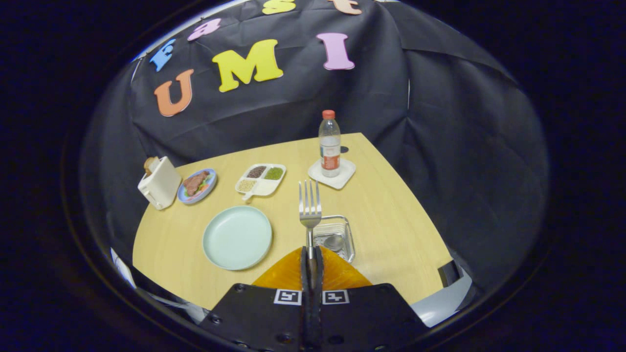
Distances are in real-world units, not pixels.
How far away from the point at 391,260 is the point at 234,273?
34.7 cm

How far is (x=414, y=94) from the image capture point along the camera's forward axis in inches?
25.49

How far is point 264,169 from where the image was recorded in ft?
1.833

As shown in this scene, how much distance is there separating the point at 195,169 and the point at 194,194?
26.9cm

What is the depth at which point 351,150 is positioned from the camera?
24.93 inches

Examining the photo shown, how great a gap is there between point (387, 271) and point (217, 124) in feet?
3.334

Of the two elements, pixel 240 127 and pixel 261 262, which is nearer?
pixel 261 262

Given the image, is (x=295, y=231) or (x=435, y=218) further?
(x=435, y=218)

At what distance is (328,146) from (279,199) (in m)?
0.223

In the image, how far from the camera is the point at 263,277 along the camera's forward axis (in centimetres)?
7.9

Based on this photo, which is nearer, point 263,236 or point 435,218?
point 263,236

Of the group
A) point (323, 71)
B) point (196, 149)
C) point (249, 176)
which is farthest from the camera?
point (196, 149)

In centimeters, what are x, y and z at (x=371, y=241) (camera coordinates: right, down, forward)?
(12.1, 15.6, 31.0)

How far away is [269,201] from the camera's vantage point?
1.464 feet

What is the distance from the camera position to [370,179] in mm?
474

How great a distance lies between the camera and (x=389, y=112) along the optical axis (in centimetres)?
79.0

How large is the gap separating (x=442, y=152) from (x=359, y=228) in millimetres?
715

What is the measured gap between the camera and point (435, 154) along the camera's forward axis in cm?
69.0

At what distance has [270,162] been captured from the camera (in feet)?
2.031

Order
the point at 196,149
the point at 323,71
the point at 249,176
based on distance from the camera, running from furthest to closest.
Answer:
the point at 196,149, the point at 323,71, the point at 249,176

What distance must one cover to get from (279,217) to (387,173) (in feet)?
1.210

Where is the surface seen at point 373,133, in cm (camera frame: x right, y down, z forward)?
(35.1, -33.1, 89.7)

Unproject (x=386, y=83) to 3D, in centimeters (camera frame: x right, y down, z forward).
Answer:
(39.1, -62.8, 66.6)
